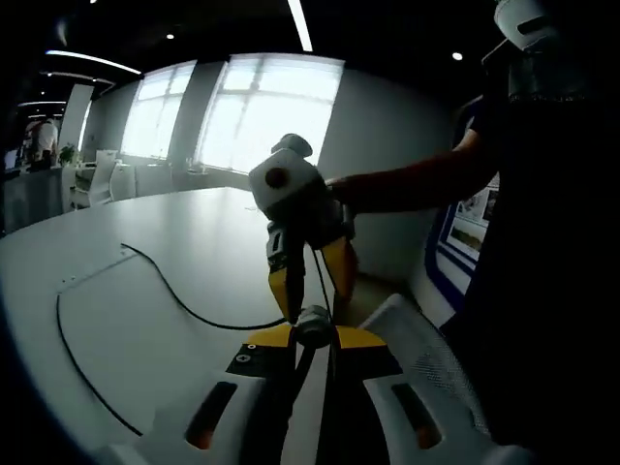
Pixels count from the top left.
[request] Identify whichever of point (153, 171) and point (191, 182) lies farther from the camera.
[reply] Point (191, 182)
[request] Need depth of point (342, 145) from the camera. (Unit: metres)
[reply] Roughly 2.2 m
[request] Quick check: how far is point (170, 114) from point (287, 130) (metres)?
[reply] Roughly 2.4 m
[request] Estimate the camera's range to point (372, 305). (Unit: metres)
[reply] Roughly 2.0 m
[request] What's the distance from my viewpoint to point (276, 255) (metres)?
[reply] Roughly 0.2 m
[request] So how far is point (153, 171) from point (342, 145) (metres)?
[reply] Roughly 2.0 m
[request] How far away does point (170, 114) sit from the point where this was shot (metres)?
[reply] Roughly 2.5 m
